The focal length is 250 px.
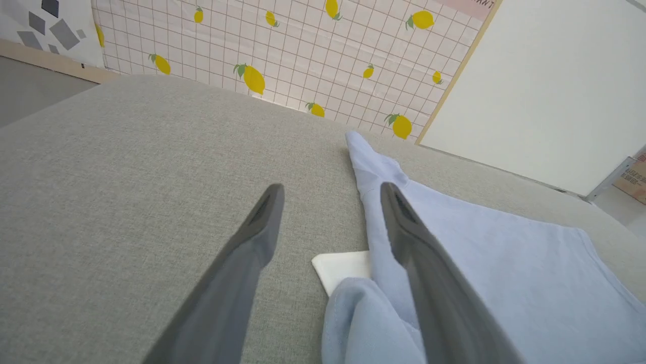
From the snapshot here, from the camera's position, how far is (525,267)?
0.270 meters

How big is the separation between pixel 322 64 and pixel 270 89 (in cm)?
21.7

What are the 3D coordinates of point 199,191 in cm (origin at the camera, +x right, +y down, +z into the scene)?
(-11.7, 1.7, 23.2)

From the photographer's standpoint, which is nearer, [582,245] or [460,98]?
[582,245]

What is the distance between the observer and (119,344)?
137mm

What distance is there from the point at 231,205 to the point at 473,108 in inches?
47.34

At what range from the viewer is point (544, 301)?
240mm

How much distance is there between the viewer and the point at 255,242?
0.265 feet

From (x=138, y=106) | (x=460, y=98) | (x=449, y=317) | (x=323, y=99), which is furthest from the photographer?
(x=460, y=98)

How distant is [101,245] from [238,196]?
107 mm

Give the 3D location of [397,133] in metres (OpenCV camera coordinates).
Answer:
(0.301, -0.163, 0.989)

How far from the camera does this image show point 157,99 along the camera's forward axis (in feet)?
1.127

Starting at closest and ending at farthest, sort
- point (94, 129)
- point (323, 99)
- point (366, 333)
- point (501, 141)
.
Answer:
1. point (366, 333)
2. point (94, 129)
3. point (323, 99)
4. point (501, 141)

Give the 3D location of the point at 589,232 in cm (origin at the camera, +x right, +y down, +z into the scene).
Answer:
(45.1, 10.0, 39.4)

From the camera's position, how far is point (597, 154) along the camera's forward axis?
1196 mm

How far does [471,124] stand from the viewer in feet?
3.759

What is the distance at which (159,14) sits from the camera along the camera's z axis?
2.622 ft

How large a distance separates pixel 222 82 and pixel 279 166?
2.597 feet

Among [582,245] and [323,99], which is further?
[323,99]

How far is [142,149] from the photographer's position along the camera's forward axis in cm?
25.6

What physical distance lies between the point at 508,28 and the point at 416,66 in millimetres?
436

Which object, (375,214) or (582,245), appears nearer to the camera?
(375,214)

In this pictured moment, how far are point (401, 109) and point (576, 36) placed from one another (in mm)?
757
